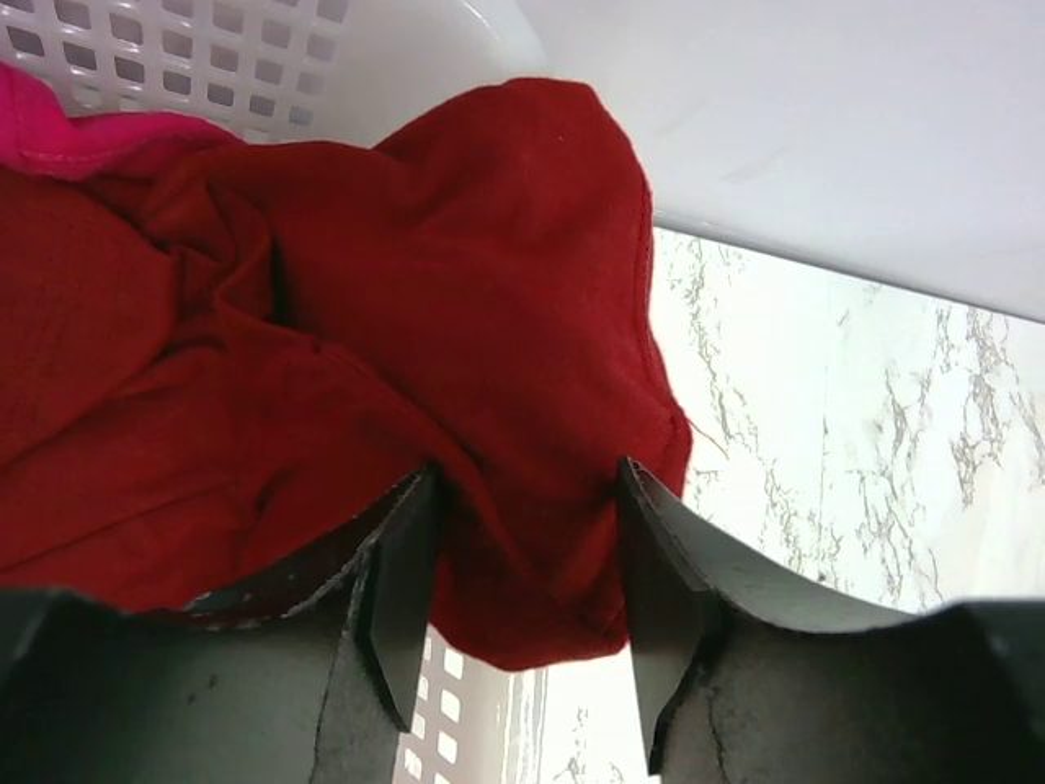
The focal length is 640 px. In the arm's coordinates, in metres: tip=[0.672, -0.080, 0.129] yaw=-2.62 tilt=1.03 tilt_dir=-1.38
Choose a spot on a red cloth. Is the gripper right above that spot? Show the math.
Red cloth: pixel (249, 335)
Going straight down, the gripper lands at: (524, 474)
Gap right in the image ≈ -0.058 m
Gap up in the image ≈ 0.032 m
Image right, in the arm's axes = (cos(yaw), sin(yaw)) = (cos(-2.62), sin(-2.62)) = (-0.867, -0.498)
Image up, in the arm's axes = (-sin(yaw), cos(yaw)) = (0.498, -0.867)
Move = gap right × image right + gap up × image up = -0.058 × (-0.867, -0.498) + 0.032 × (0.498, -0.867) = (0.066, 0.001) m
Target = tip + move = (0.672, -0.080) + (0.066, 0.001) = (0.738, -0.079) m
Distance to move = √(0.066² + 0.001²) = 0.066 m
Lined up (within 0.02 m)? 0.066 ≥ 0.02, so no
